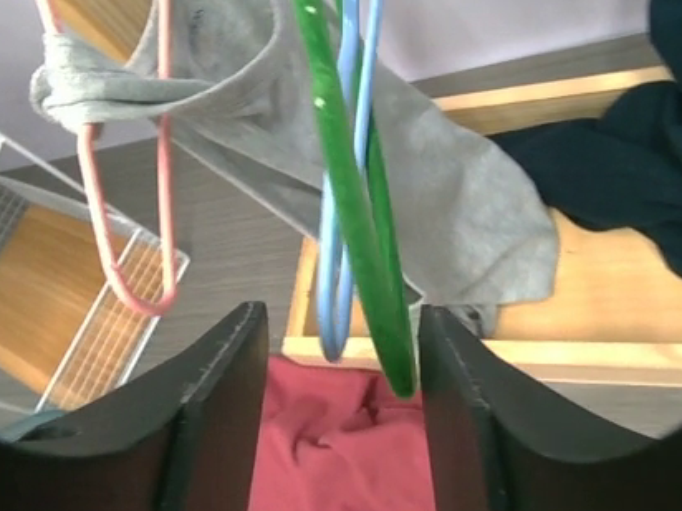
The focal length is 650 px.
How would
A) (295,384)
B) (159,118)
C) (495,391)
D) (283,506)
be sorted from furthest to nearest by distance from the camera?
(295,384) > (283,506) > (159,118) > (495,391)

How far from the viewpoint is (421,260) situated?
431mm

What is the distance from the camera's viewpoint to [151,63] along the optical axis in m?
0.272

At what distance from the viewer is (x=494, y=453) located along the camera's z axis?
78mm

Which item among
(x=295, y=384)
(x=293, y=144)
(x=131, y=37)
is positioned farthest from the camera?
(x=295, y=384)

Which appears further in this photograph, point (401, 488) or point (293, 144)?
point (401, 488)

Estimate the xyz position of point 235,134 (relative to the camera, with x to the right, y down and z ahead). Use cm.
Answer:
(-4.5, -5.2, 27.7)

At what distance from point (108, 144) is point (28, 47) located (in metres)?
0.177

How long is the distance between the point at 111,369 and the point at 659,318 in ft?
1.681

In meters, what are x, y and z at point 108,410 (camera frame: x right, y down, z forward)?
(-0.030, 0.020, 0.085)

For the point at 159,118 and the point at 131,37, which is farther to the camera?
the point at 131,37

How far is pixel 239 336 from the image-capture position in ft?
0.400

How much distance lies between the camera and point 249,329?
0.422 ft

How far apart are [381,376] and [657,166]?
262 mm

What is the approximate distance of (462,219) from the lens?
1.574ft

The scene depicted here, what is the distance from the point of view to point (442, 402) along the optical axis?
0.118 meters

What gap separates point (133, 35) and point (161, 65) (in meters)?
0.104

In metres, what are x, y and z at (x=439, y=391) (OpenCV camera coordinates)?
(0.019, 0.026, 0.123)

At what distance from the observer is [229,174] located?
0.289m

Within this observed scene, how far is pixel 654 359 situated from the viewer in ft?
1.354

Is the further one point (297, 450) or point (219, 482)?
point (297, 450)

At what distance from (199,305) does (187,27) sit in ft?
1.296

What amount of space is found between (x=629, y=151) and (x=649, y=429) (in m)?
0.195
